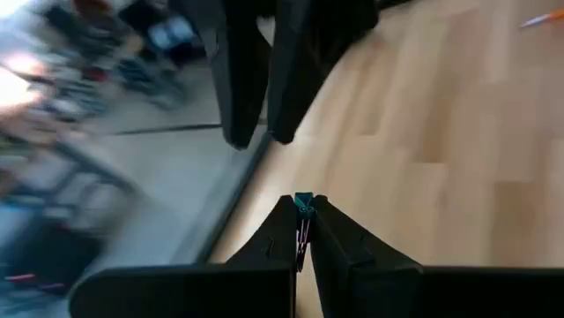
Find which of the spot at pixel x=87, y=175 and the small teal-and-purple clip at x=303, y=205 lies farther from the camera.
spot at pixel x=87, y=175
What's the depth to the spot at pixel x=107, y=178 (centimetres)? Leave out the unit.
276.8
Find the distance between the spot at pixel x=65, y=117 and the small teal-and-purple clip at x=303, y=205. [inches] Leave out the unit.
151.4
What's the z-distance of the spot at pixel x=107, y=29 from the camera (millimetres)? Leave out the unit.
2969
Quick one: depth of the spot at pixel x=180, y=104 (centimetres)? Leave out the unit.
353.0
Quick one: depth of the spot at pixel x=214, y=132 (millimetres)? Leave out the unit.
2633
